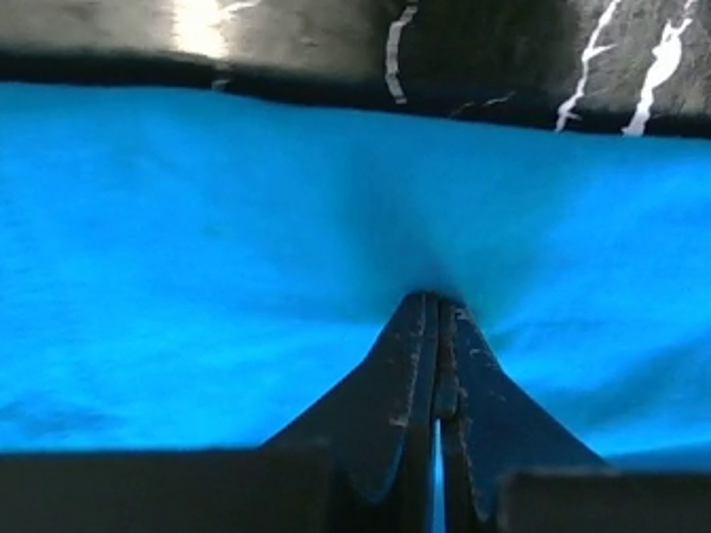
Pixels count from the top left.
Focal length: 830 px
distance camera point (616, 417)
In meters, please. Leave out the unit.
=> 0.158
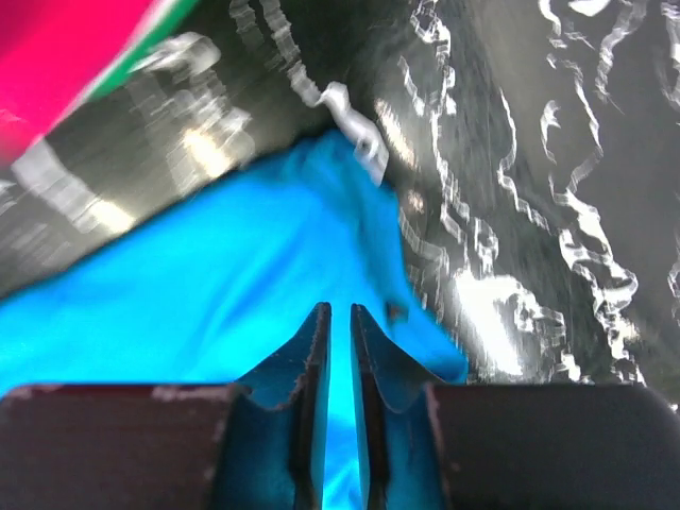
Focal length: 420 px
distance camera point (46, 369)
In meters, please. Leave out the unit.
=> 0.270
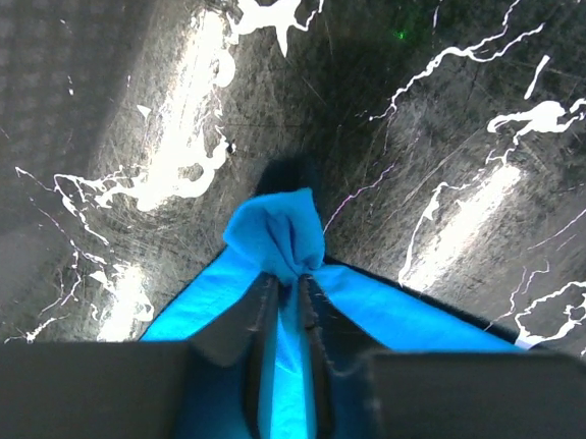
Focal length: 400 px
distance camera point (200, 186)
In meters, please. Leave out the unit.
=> 0.134
